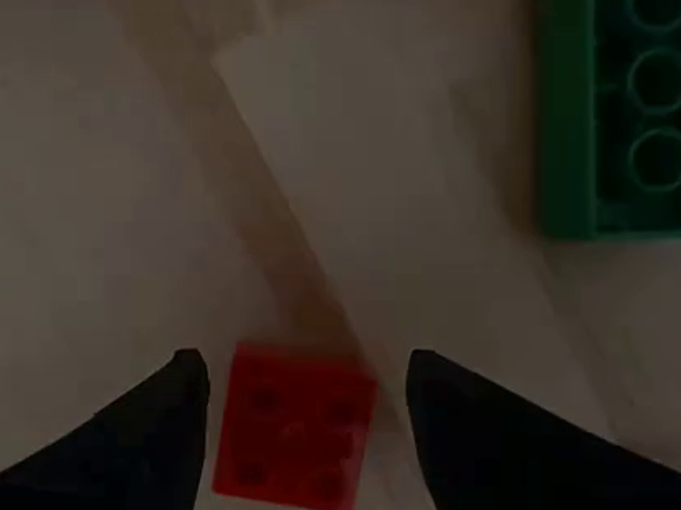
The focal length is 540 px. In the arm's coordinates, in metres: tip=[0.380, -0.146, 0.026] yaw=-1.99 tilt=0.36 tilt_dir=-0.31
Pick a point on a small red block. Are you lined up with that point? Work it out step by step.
Small red block: at (301, 398)
Going straight down, the gripper lands at: (314, 375)
Error right in the image: about -0.002 m
Error up in the image: about -0.005 m
Image right, in the arm's axes = (cos(yaw), sin(yaw)) = (cos(-1.99), sin(-1.99)) = (-0.407, -0.913)
Image up, in the arm's axes = (-sin(yaw), cos(yaw)) = (0.913, -0.407)
Move = error right * image right + error up * image up = -0.002 * (-0.407, -0.913) + (-0.005) * (0.913, -0.407) = (-0.004, 0.004) m
New position = tip + move = (0.380, -0.146) + (-0.004, 0.004) = (0.376, -0.142) m
Distance to move = sqrt((-0.004)^2 + 0.004^2) = 0.006 m
Lined up (within 0.02 m)? 0.006 < 0.02, so yes
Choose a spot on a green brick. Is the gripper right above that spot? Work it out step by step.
Green brick: at (643, 42)
Going straight down, the gripper lands at: (314, 375)
Error right in the image: about 0.066 m
Error up in the image: about 0.068 m
Image right, in the arm's axes = (cos(yaw), sin(yaw)) = (cos(-1.99), sin(-1.99)) = (-0.407, -0.913)
Image up, in the arm's axes = (-sin(yaw), cos(yaw)) = (0.913, -0.407)
Move = error right * image right + error up * image up = 0.066 * (-0.407, -0.913) + 0.068 * (0.913, -0.407) = (0.035, -0.088) m
New position = tip + move = (0.380, -0.146) + (0.035, -0.088) = (0.415, -0.234) m
Distance to move = sqrt(0.035^2 + (-0.088)^2) = 0.095 m
Lined up (within 0.02 m)? 0.095 >= 0.02, so no
